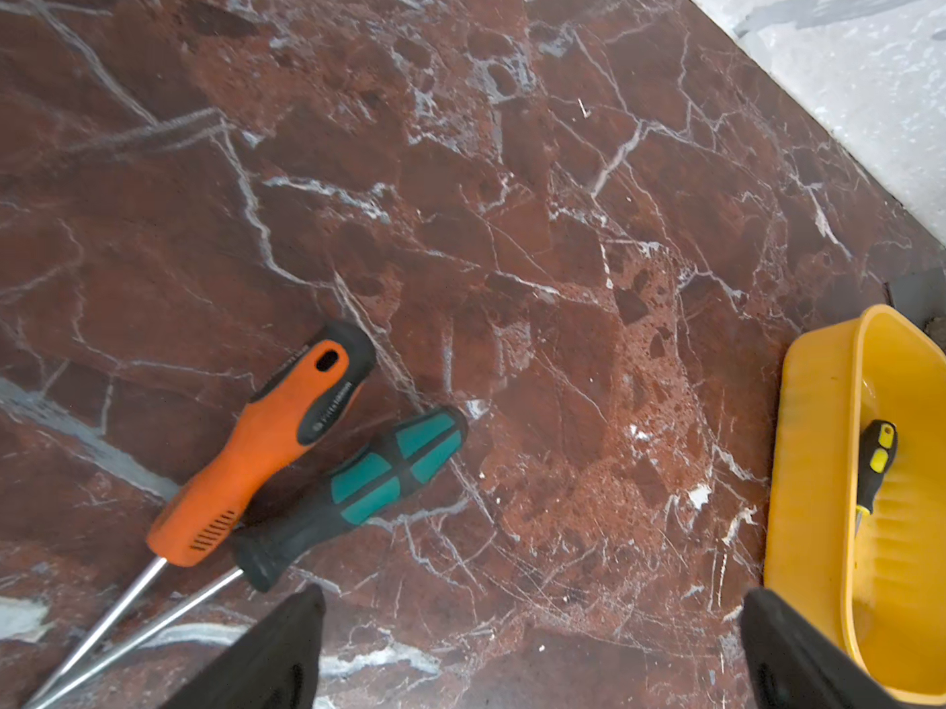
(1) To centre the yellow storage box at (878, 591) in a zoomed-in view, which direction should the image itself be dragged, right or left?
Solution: left
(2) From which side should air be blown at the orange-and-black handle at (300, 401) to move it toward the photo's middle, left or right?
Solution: left
